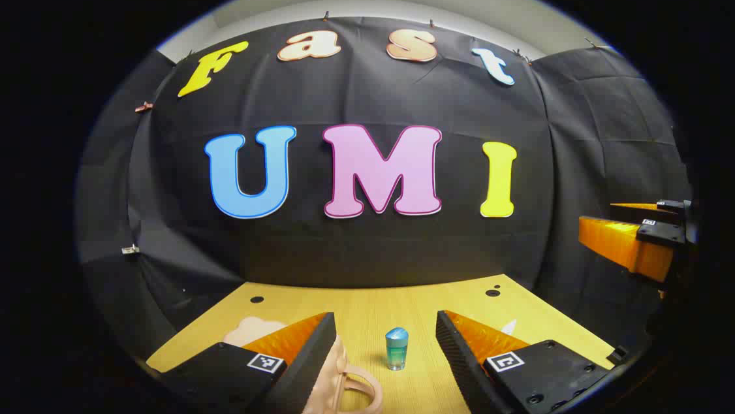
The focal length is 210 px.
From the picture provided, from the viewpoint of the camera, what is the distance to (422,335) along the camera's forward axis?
1.427 feet

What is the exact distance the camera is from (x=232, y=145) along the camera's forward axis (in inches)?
22.67

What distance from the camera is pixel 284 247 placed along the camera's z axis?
25.67 inches

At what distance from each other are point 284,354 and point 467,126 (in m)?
0.77

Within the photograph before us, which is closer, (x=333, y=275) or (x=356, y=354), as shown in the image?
(x=356, y=354)

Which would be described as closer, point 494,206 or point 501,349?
point 501,349

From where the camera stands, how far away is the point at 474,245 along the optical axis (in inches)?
26.65

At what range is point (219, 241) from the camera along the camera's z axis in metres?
0.64

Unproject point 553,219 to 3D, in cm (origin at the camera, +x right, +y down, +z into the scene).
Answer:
(84.4, 5.0, 68.7)

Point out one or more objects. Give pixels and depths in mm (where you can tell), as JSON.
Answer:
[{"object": "case", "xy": [324, 398]}, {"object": "jar", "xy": [395, 348], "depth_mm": 298}, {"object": "tabletop", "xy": [419, 398]}]

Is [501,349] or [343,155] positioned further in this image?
[343,155]

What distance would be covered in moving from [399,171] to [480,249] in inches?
17.40

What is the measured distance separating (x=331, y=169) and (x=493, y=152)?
22.07 inches

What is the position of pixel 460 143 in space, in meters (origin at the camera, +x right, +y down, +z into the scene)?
(0.300, -0.245, 0.623)

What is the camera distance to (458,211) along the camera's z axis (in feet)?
2.13

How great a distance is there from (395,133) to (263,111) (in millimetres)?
454

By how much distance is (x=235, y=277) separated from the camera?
2.242 ft

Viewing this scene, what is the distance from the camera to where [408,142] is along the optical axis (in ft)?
1.97
